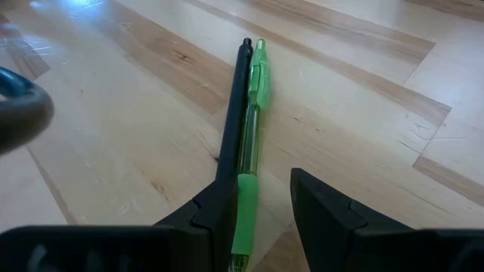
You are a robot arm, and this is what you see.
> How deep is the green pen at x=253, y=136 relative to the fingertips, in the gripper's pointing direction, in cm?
2.3 centimeters
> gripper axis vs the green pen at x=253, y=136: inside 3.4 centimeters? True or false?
true
